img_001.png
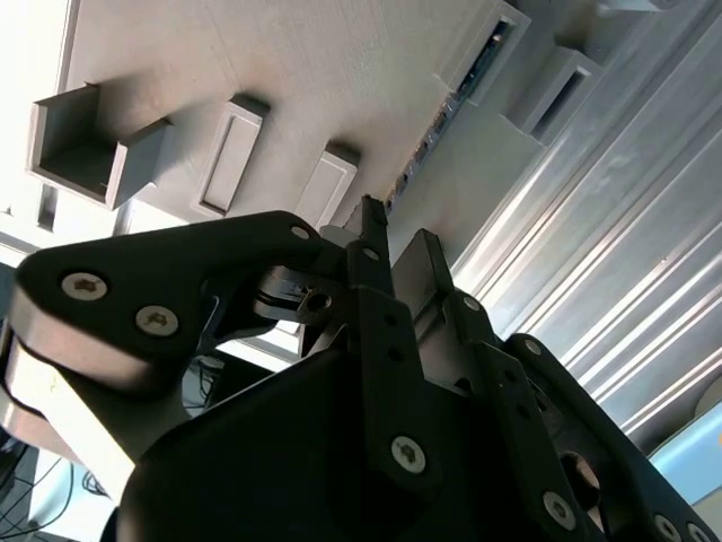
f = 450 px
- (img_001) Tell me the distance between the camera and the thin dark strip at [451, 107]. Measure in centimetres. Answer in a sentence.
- Relative to the camera, the thin dark strip at [451, 107] sits at a depth of 19.2 cm.
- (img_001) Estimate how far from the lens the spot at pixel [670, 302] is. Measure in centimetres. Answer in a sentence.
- From the lens, the spot at pixel [670, 302] is about 25.9 cm away.
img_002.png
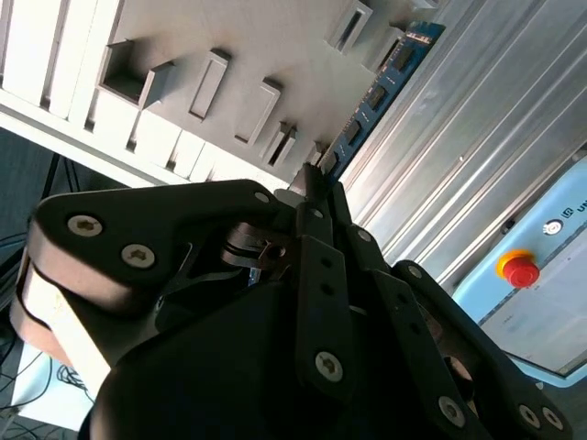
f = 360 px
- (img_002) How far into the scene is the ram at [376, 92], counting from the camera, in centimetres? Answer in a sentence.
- From the lens, the ram at [376, 92] is about 14.7 cm away.
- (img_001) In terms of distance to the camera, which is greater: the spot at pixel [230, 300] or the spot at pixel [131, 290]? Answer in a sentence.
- Checking the spot at pixel [230, 300] against the spot at pixel [131, 290], the farther from the camera turns out to be the spot at pixel [230, 300].
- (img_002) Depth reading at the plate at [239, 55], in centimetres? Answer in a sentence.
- The z-distance from the camera to the plate at [239, 55] is 29.1 cm.
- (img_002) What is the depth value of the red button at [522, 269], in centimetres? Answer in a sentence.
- From where the picture was taken, the red button at [522, 269] is about 33.8 cm away.
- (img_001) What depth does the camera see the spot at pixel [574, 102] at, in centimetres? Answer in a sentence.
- The spot at pixel [574, 102] is at a depth of 17.8 cm.
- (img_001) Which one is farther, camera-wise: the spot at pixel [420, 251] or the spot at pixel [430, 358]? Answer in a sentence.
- For the spot at pixel [420, 251] versus the spot at pixel [430, 358], the deeper object is the spot at pixel [420, 251].
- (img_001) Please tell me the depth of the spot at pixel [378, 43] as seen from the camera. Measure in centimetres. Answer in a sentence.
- The range from the camera to the spot at pixel [378, 43] is 18.9 cm.
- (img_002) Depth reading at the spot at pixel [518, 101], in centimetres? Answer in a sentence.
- The estimated depth of the spot at pixel [518, 101] from the camera is 31.2 cm.
